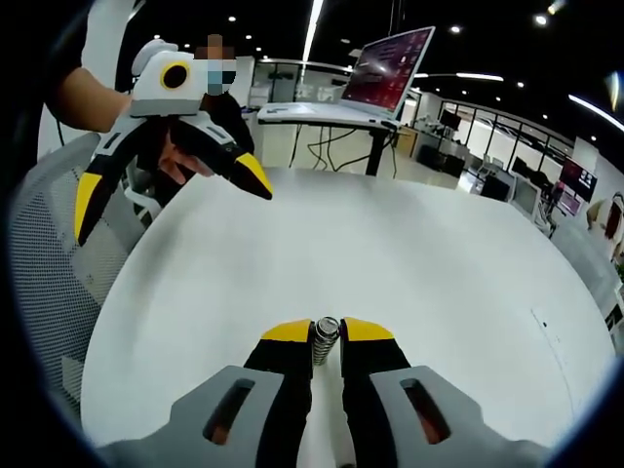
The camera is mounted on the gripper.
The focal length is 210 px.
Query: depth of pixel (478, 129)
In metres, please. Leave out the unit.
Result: 4.047
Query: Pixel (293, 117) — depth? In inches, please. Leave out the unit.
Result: 11.9
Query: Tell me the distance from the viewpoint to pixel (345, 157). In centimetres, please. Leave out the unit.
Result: 319.2
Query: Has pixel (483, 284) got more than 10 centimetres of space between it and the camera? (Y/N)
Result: Y
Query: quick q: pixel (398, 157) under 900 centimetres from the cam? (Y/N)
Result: Y
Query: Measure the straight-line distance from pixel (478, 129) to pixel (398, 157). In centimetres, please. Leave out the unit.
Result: 299.0
